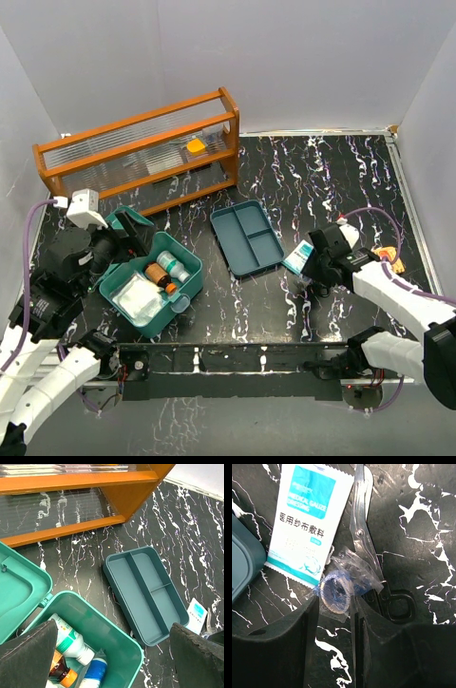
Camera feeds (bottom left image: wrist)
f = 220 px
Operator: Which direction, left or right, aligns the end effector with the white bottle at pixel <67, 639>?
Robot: left
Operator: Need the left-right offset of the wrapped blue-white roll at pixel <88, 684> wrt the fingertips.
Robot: left by 4.0 centimetres
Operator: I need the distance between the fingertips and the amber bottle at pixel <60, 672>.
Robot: 22.9 centimetres
